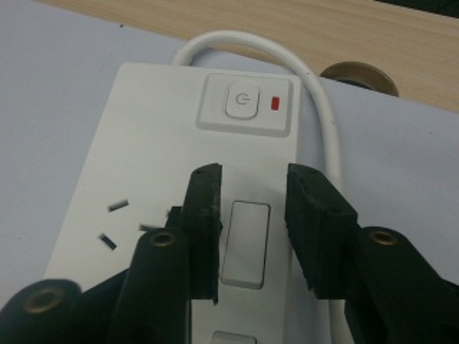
To pick up the square power button, how wide is it across? Measure in cm.
=> approx. 1.3 centimeters
How long is the narrow white rectangular panel physically? Measure in cm.
=> approx. 2.9 centimeters
Give me the width of the narrow white rectangular panel, please. Measure in cm.
=> approx. 1.3 centimeters
From where this photo was taken, how far away is the small red indicator? Measure in cm.
=> approx. 12.9 centimeters
From the camera's point of view, is the square power button or the narrow white rectangular panel farther away?
=> the square power button
